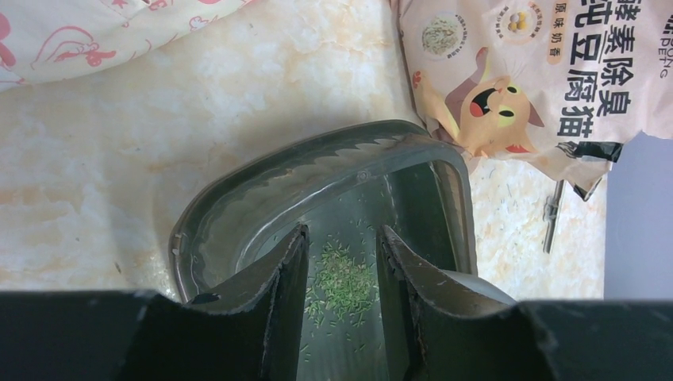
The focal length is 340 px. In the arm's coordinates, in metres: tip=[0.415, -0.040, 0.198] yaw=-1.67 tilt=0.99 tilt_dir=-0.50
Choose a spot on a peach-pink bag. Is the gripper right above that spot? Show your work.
Peach-pink bag: pixel (66, 39)
Where the gripper would land: (287, 223)
Offset right in the picture: about -0.113 m
Offset up in the picture: about 0.105 m
Picture right, in the arm's axes = (cos(yaw), sin(yaw)) = (cos(-1.67), sin(-1.67)) = (-0.099, -0.995)
Picture up, in the arm's axes = (-sin(yaw), cos(yaw)) = (0.995, -0.099)
Move = offset right * picture right + offset up * picture up = -0.113 * (-0.099, -0.995) + 0.105 * (0.995, -0.099) = (0.116, 0.102) m
New position = tip + move = (0.415, -0.040) + (0.116, 0.102) = (0.531, 0.062) m
Length of the move = sqrt(0.116^2 + 0.102^2) = 0.154 m
Lined up (within 0.02 m)? 0.154 >= 0.02, so no
